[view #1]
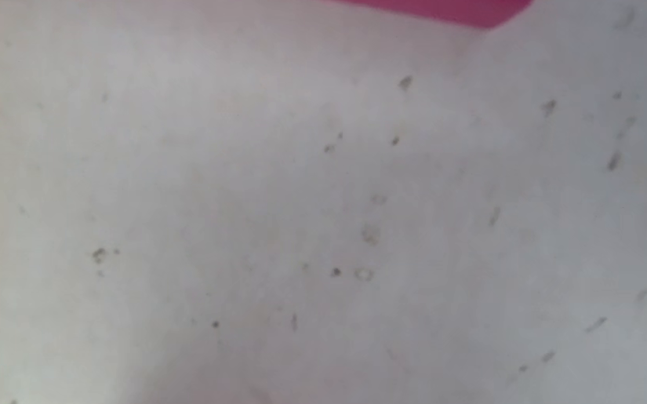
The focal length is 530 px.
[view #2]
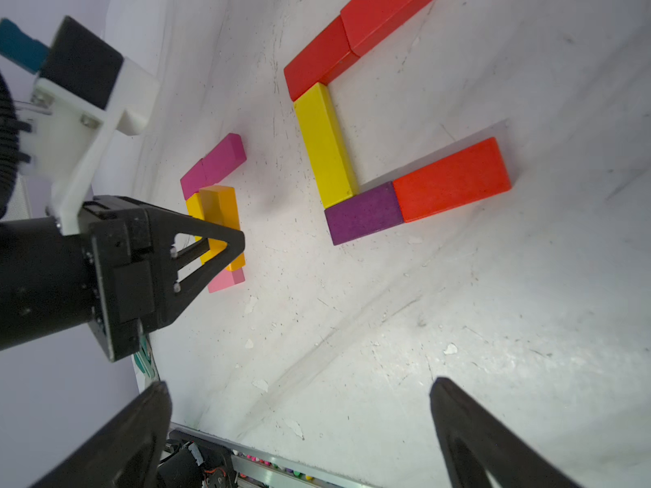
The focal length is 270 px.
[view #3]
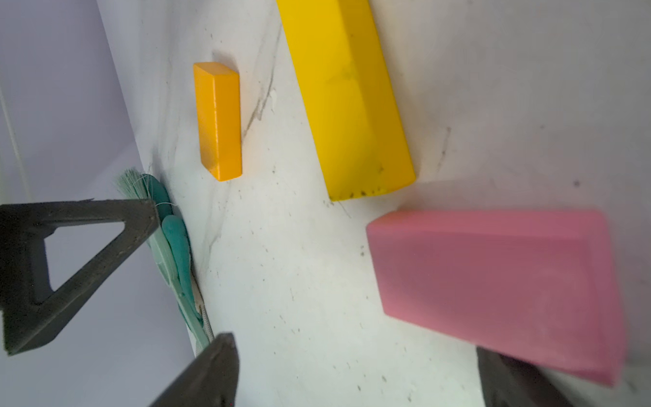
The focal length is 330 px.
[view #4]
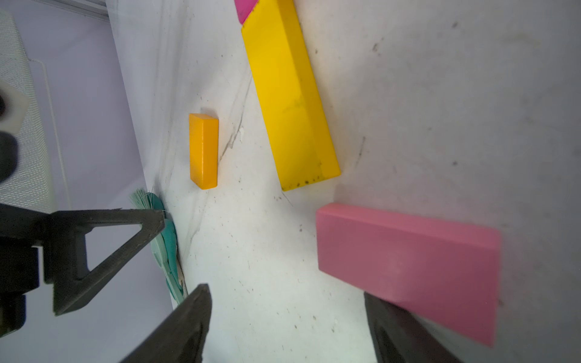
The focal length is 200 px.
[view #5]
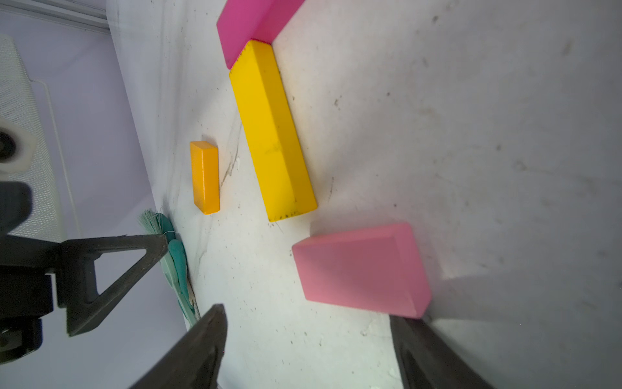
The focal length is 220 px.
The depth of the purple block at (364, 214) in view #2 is 20.9 centimeters.
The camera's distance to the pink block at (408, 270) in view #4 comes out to 7.2 centimeters.
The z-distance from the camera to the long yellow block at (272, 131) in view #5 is 11.6 centimeters.
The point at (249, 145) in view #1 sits 9.7 centimeters from the camera.
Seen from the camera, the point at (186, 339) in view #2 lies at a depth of 43.5 centimeters.
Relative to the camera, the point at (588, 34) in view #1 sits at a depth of 10.3 centimeters.
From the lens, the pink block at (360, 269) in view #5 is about 9.0 centimeters away.
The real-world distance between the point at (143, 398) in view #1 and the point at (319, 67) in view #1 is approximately 6.6 centimeters.
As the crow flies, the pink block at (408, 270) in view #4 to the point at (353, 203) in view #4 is 3.4 centimeters.
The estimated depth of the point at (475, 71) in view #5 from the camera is 6.5 centimeters.
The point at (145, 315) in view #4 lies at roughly 46.3 centimeters from the camera.
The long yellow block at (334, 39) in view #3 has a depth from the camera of 9.5 centimeters.
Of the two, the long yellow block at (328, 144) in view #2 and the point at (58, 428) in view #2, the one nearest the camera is the long yellow block at (328, 144) in view #2.
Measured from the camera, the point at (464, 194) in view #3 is 9.1 centimeters away.
